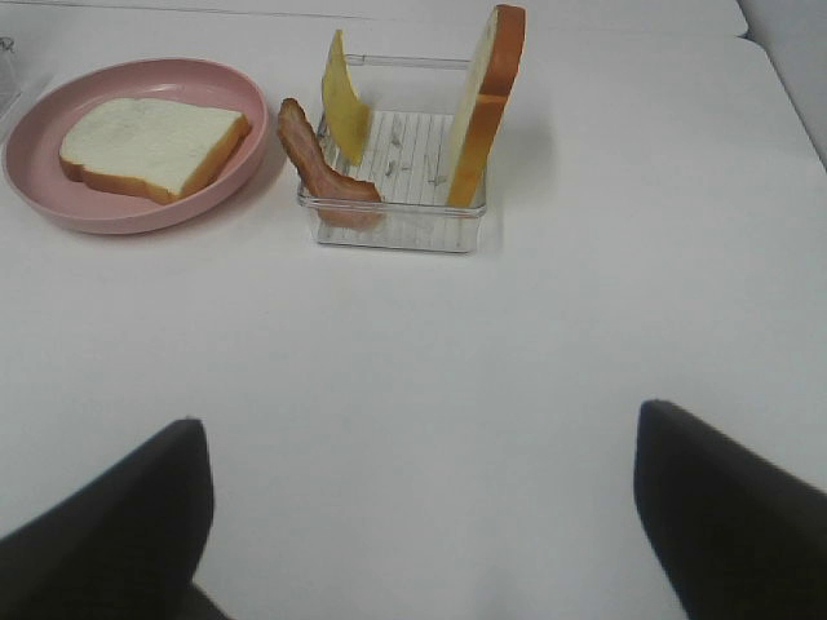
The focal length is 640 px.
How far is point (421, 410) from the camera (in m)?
0.397
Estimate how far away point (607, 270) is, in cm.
47.0
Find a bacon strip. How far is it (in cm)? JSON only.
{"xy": [323, 181], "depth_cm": 45.9}
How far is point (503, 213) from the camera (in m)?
0.508
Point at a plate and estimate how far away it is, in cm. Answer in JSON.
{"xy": [190, 80], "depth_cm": 59.4}
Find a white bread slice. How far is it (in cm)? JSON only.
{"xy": [159, 149], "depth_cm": 51.7}
